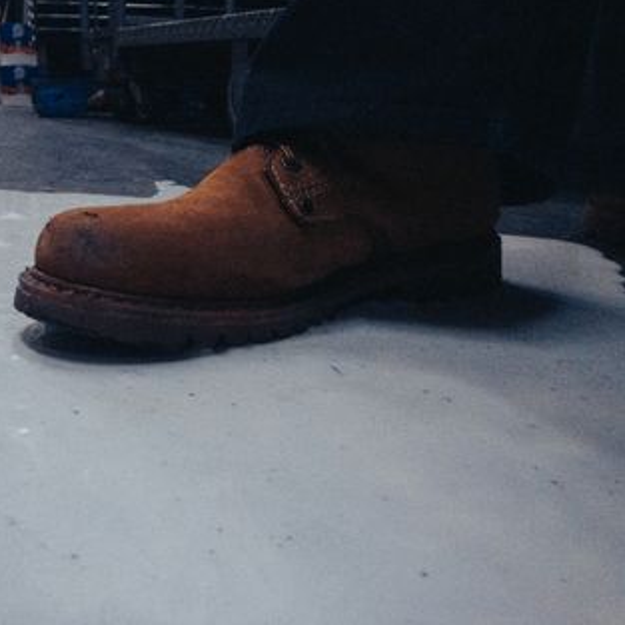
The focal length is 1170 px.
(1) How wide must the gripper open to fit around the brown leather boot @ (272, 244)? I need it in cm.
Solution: Something like 11.8 cm.
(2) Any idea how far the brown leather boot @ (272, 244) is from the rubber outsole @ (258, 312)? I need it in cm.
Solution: 4.3 cm or so.
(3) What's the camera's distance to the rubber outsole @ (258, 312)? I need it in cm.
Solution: Looks like 72.5 cm.
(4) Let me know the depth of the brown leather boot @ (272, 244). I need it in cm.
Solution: Somewhere near 73.0 cm.
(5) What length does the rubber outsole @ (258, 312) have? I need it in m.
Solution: Maybe 0.293 m.
